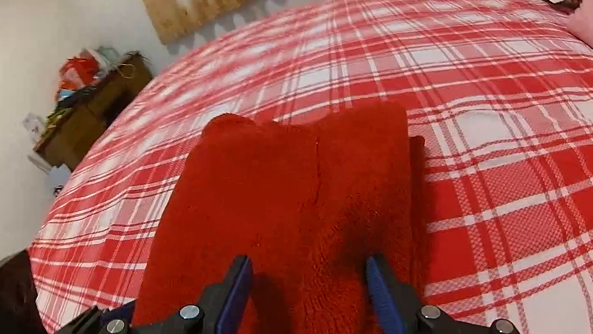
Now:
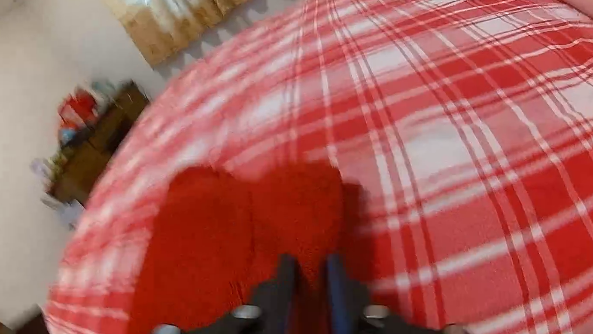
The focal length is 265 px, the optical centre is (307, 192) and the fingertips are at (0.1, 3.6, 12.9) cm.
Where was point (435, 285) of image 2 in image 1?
[496, 220]
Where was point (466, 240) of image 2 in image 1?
[515, 189]
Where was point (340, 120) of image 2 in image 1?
[393, 96]
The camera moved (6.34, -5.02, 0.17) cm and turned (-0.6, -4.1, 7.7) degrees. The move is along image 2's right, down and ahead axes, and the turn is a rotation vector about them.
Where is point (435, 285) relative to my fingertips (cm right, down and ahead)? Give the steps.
In image 1: (496, 220)
Lens distortion: too large to triangulate
Estimated depth ≈ 12.6 cm
Right of the camera ≈ 7.0 cm
Down from the camera ≈ 5.1 cm
Offset = (right, down, depth) - fingertips = (7.0, 5.1, 12.6) - (0.1, 3.6, 12.9) = (6.9, 1.5, -0.3) cm
Between the fingers? no
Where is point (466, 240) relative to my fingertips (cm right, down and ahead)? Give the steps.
In image 1: (515, 189)
Lens distortion: too large to triangulate
Estimated depth ≈ 13.0 cm
Right of the camera ≈ 9.1 cm
Down from the camera ≈ 2.7 cm
Offset = (right, down, depth) - fingertips = (9.1, 2.7, 13.0) - (0.1, 3.6, 12.9) = (9.0, -0.9, 0.1) cm
Between the fingers? no
